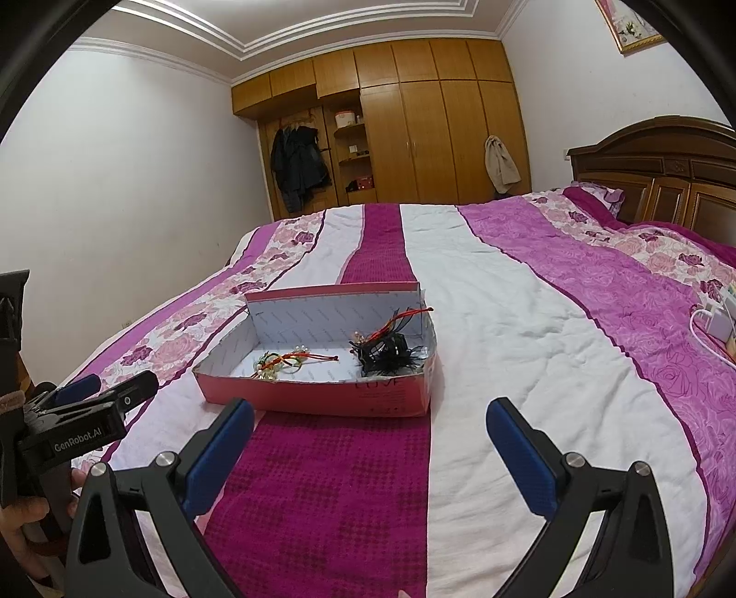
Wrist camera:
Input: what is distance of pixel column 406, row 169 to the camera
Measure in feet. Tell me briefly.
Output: Close to 8 feet.
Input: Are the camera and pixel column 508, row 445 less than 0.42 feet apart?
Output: yes
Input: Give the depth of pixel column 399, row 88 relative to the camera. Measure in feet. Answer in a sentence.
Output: The depth is 7 feet.
